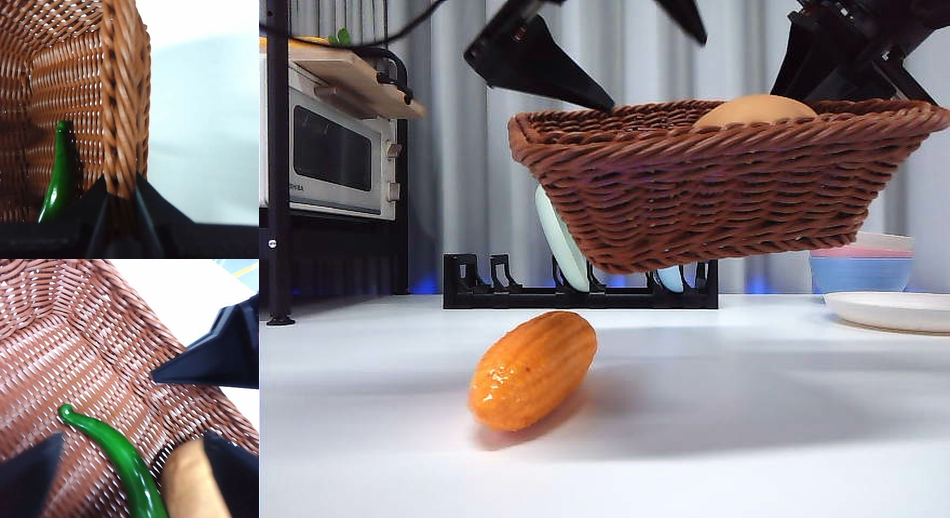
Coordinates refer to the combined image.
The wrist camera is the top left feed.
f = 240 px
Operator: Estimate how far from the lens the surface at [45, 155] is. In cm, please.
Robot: I'd say 23 cm.
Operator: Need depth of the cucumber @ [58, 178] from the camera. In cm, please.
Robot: It's roughly 19 cm from the lens.
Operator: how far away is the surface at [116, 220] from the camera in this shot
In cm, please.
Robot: The surface at [116, 220] sits about 11 cm away.
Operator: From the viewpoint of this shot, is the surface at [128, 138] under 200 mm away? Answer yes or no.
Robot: yes
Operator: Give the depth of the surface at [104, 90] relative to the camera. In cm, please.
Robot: Looks like 11 cm.
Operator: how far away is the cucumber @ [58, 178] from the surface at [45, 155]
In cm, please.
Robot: I'd say 5 cm.
